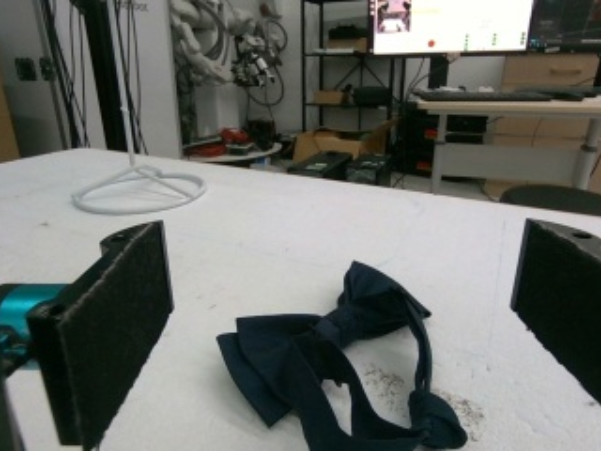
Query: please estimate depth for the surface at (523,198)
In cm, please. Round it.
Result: About 113 centimetres.
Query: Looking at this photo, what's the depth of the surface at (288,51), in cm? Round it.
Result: About 355 centimetres.
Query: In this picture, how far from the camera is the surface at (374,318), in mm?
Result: About 209 millimetres.
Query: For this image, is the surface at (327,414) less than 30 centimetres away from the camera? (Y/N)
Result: Y.
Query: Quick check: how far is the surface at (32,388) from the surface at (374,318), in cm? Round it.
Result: About 16 centimetres.
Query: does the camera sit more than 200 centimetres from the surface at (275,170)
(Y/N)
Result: Y.
